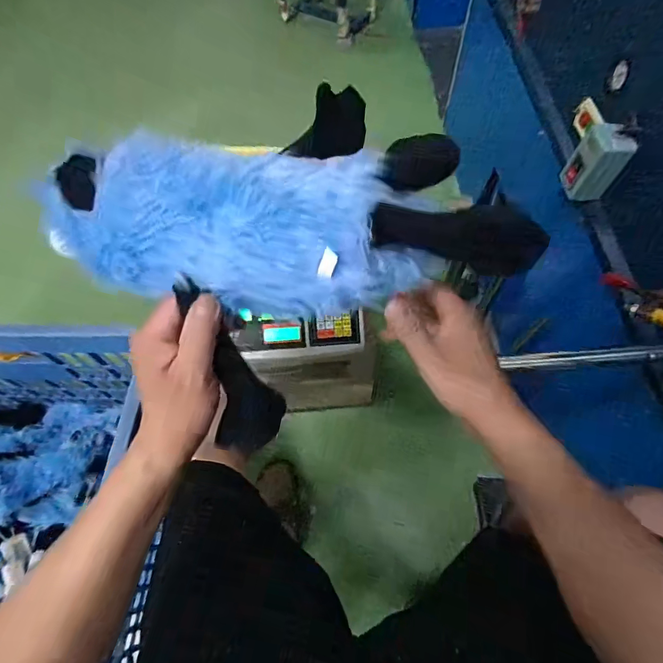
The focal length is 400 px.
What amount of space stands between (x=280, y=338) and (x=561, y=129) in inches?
25.76

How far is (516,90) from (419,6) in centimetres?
123.9

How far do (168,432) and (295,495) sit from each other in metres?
0.762

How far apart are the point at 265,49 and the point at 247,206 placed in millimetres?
2370

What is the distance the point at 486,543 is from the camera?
0.547m

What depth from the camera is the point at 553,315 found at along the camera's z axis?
756mm

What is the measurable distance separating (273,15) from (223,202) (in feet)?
7.658

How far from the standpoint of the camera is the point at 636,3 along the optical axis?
1.935 ft

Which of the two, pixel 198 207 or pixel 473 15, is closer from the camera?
pixel 198 207

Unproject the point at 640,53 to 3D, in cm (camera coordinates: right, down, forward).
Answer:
(44.2, -39.8, 57.9)

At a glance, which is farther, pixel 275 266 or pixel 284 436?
pixel 284 436

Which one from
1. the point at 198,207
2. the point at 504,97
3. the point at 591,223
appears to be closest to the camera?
the point at 198,207

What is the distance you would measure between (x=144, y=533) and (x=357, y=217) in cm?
29.3

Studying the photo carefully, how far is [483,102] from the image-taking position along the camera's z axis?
108.0 centimetres

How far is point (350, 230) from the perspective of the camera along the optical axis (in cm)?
26.4

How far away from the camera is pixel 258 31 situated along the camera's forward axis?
212.2 centimetres

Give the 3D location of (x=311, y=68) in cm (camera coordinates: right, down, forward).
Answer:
(-10.2, -133.9, 205.8)

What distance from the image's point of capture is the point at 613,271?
2.119ft

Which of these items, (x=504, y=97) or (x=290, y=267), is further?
(x=504, y=97)

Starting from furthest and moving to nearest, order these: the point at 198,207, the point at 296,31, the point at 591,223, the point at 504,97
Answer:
1. the point at 296,31
2. the point at 504,97
3. the point at 591,223
4. the point at 198,207

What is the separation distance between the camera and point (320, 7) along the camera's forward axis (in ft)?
6.855

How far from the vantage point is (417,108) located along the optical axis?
1990 millimetres

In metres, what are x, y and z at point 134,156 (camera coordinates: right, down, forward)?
(-0.136, -0.121, 0.279)
